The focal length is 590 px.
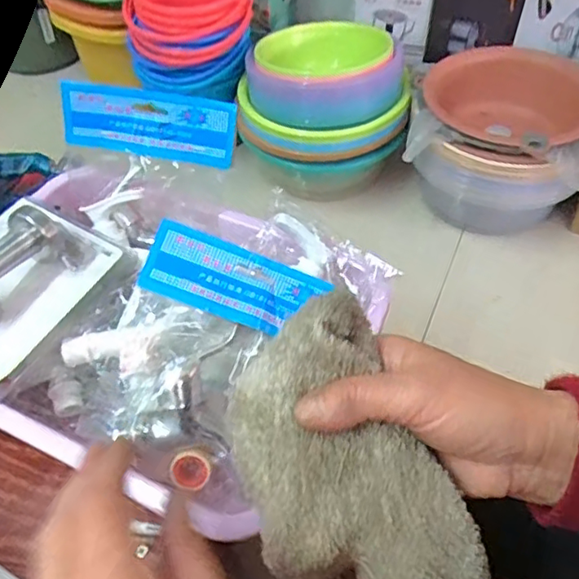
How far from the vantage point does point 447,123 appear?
3.402 feet

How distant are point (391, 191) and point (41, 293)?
918 mm

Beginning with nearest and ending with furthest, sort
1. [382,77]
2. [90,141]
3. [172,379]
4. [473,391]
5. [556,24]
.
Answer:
1. [473,391]
2. [172,379]
3. [90,141]
4. [382,77]
5. [556,24]

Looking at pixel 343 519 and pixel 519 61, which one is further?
pixel 519 61

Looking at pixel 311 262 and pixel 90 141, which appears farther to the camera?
pixel 90 141

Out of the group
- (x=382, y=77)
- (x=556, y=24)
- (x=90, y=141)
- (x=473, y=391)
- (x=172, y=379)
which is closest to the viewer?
(x=473, y=391)

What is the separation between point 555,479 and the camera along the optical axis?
273 mm

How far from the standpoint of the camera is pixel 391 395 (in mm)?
258

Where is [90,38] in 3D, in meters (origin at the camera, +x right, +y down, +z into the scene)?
(-0.450, -0.566, 1.333)

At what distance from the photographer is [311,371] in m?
0.273

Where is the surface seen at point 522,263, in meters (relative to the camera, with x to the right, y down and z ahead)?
(0.460, -0.051, 1.166)

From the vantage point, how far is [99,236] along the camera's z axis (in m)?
0.458

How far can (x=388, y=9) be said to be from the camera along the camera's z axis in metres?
1.214

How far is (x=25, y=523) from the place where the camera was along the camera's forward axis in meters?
0.409

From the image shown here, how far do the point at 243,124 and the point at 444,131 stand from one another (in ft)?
1.252

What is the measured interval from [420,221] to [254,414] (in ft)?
3.384

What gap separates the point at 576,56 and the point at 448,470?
3.935 ft

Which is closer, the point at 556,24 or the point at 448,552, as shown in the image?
the point at 448,552

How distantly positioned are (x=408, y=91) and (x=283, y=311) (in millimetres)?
808

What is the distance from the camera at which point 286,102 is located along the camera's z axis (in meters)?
1.089

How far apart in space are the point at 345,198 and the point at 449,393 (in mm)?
983

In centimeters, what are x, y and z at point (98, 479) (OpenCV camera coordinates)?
(-7.6, 7.5, 23.3)

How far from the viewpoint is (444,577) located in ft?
0.903
